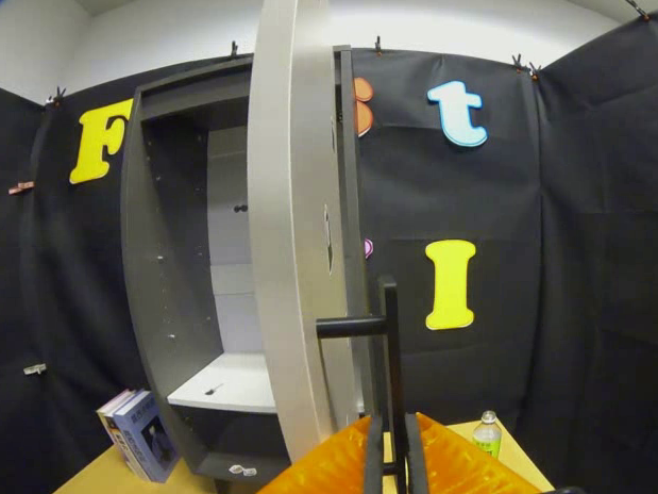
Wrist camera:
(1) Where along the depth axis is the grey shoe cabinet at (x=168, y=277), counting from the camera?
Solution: Along the camera's viewing axis, the grey shoe cabinet at (x=168, y=277) is 22.3 centimetres out.
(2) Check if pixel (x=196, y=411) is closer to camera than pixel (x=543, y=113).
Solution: yes
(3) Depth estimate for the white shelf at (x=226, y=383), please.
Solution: The camera sees the white shelf at (x=226, y=383) at a depth of 21.2 centimetres.
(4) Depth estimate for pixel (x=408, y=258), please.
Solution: Pixel (x=408, y=258) lies at roughly 39.5 centimetres from the camera.
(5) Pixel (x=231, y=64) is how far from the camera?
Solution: The range from the camera to pixel (x=231, y=64) is 17.8 centimetres.
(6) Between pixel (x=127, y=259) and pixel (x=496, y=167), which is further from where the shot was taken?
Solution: Of pixel (x=496, y=167) and pixel (x=127, y=259), the one sitting further away is pixel (x=496, y=167).
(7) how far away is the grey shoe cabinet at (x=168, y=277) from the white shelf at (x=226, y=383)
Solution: As the crow flies, the white shelf at (x=226, y=383) to the grey shoe cabinet at (x=168, y=277) is 9.1 centimetres.
